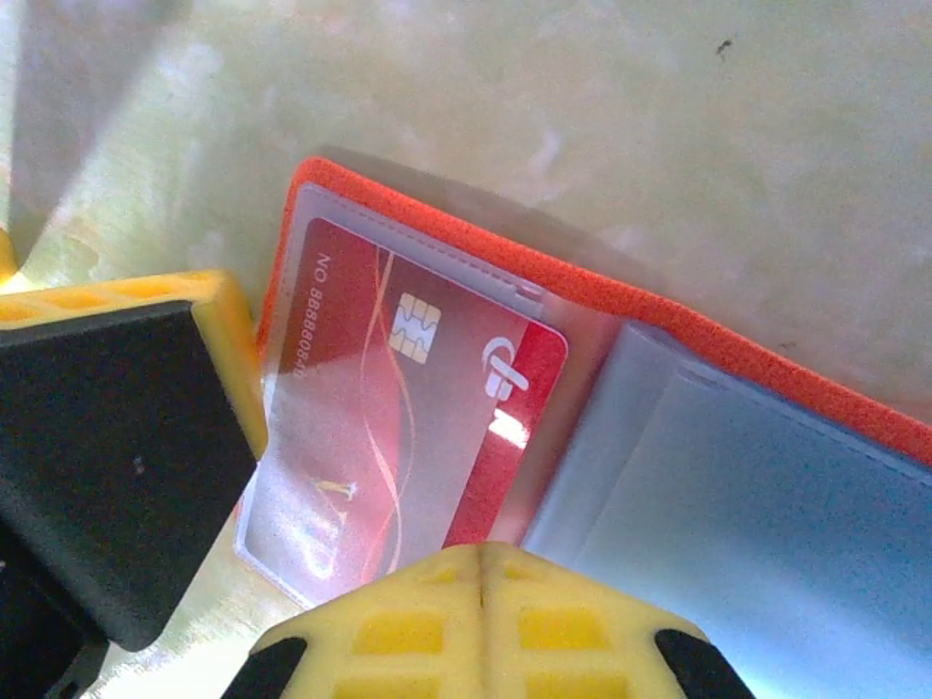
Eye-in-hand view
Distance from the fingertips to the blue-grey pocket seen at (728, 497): 0.042 m.
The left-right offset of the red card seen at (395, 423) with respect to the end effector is 0.017 m left.
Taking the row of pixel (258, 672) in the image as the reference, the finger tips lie above it.
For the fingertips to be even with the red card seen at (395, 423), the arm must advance 0.029 m.
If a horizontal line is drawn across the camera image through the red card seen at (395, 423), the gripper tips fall below it.
